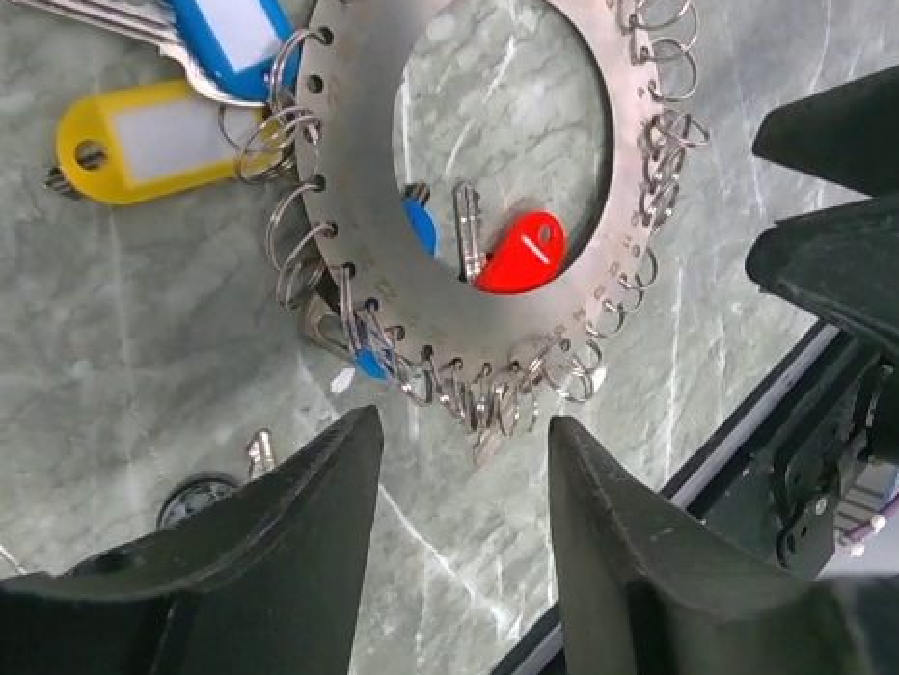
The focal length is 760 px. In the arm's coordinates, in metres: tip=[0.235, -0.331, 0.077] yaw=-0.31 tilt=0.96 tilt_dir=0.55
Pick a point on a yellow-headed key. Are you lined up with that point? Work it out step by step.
Yellow-headed key: pixel (139, 143)
Where the gripper would land if lowered straight down: (301, 364)
Offset right in the picture ≈ -0.037 m
Offset up in the picture ≈ 0.054 m
Picture right, in the arm's axes = (cos(yaw), sin(yaw)) = (cos(-0.31), sin(-0.31)) = (0.952, -0.305)
Picture up, in the arm's axes = (-sin(yaw), cos(yaw)) = (0.305, 0.952)
Move = offset right × picture right + offset up × picture up = -0.037 × (0.952, -0.305) + 0.054 × (0.305, 0.952) = (-0.019, 0.063) m
Goal = tip + move = (0.235, -0.331) + (-0.019, 0.063) = (0.216, -0.268) m
Length of the move = √((-0.019)² + 0.063²) = 0.066 m
Lined up (within 0.02 m)? 0.066 ≥ 0.02, so no
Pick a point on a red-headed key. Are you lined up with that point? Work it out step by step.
Red-headed key: pixel (529, 255)
Where the gripper would land if lowered straight down: (301, 364)
Offset right in the picture ≈ 0.072 m
Offset up in the picture ≈ 0.024 m
Picture right, in the arm's axes = (cos(yaw), sin(yaw)) = (cos(-0.31), sin(-0.31)) = (0.952, -0.305)
Picture up, in the arm's axes = (-sin(yaw), cos(yaw)) = (0.305, 0.952)
Move = offset right × picture right + offset up × picture up = 0.072 × (0.952, -0.305) + 0.024 × (0.305, 0.952) = (0.076, 0.001) m
Goal = tip + move = (0.235, -0.331) + (0.076, 0.001) = (0.311, -0.330) m
Length of the move = √(0.076² + 0.001²) = 0.076 m
Lined up (within 0.02 m)? 0.076 ≥ 0.02, so no
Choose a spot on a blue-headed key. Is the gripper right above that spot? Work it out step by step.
Blue-headed key: pixel (234, 24)
Where the gripper would land if lowered straight down: (301, 364)
Offset right in the picture ≈ -0.018 m
Offset up in the picture ≈ 0.079 m
Picture right, in the arm's axes = (cos(yaw), sin(yaw)) = (cos(-0.31), sin(-0.31)) = (0.952, -0.305)
Picture up, in the arm's axes = (-sin(yaw), cos(yaw)) = (0.305, 0.952)
Move = offset right × picture right + offset up × picture up = -0.018 × (0.952, -0.305) + 0.079 × (0.305, 0.952) = (0.007, 0.081) m
Goal = tip + move = (0.235, -0.331) + (0.007, 0.081) = (0.242, -0.250) m
Length of the move = √(0.007² + 0.081²) = 0.081 m
Lined up (within 0.02 m)? 0.081 ≥ 0.02, so no
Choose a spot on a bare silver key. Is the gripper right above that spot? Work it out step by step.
Bare silver key: pixel (465, 201)
Where the gripper would land if lowered straight down: (301, 364)
Offset right in the picture ≈ 0.052 m
Offset up in the picture ≈ 0.041 m
Picture right, in the arm's axes = (cos(yaw), sin(yaw)) = (cos(-0.31), sin(-0.31)) = (0.952, -0.305)
Picture up, in the arm's axes = (-sin(yaw), cos(yaw)) = (0.305, 0.952)
Move = offset right × picture right + offset up × picture up = 0.052 × (0.952, -0.305) + 0.041 × (0.305, 0.952) = (0.062, 0.023) m
Goal = tip + move = (0.235, -0.331) + (0.062, 0.023) = (0.297, -0.308) m
Length of the move = √(0.062² + 0.023²) = 0.066 m
Lined up (within 0.02 m)? 0.066 ≥ 0.02, so no
